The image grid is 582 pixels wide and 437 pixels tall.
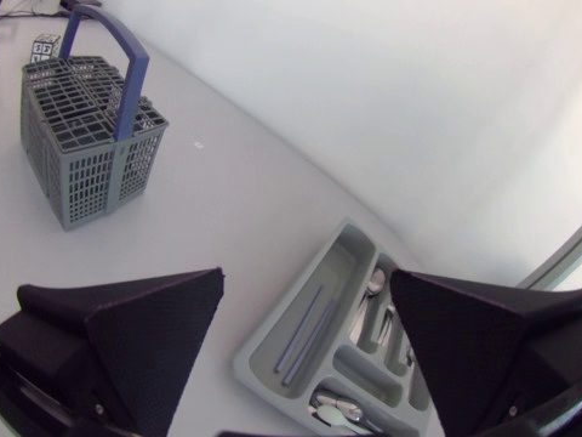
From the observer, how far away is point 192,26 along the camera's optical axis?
663 mm

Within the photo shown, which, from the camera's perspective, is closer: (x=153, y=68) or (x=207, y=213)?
(x=207, y=213)

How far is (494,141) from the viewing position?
55.2cm

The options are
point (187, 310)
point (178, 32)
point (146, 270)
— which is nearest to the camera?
point (187, 310)

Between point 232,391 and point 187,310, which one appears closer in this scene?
point 187,310

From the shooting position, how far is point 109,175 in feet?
0.85

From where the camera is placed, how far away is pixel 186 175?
17.17 inches

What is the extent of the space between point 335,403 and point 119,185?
1.210 feet

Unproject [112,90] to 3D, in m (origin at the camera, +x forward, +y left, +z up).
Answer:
(0.274, 0.235, 0.160)

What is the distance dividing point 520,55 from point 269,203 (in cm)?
72.6

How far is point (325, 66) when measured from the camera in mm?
619

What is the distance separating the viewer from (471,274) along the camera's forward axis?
74.4 centimetres

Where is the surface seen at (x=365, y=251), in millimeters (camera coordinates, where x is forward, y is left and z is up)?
(506, -140, -64)

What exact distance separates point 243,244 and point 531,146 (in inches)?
29.79

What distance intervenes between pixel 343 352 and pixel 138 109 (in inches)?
15.55

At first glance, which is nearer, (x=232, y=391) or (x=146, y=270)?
(x=232, y=391)

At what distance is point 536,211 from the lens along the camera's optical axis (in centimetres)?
57.7

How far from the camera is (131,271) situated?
0.916 ft

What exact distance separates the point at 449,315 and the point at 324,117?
68.9 cm

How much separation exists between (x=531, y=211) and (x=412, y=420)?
0.69m

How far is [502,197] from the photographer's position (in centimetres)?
60.5

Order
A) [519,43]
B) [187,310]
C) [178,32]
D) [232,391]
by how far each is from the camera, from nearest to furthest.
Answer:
[187,310]
[232,391]
[519,43]
[178,32]

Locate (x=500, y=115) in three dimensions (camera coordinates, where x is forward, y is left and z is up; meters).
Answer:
(0.517, -0.529, 0.257)
